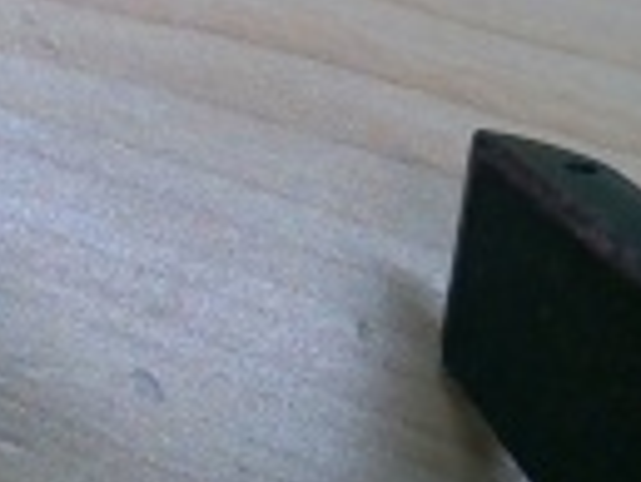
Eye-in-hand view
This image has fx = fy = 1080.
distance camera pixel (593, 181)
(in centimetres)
Approximately 9.6 cm
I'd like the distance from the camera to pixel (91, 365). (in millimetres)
Approximately 128 mm
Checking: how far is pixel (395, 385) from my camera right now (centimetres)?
Approximately 13.5 cm
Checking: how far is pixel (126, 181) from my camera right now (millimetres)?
Approximately 137 mm
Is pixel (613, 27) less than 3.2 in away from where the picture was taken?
No
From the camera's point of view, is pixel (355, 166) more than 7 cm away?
Yes
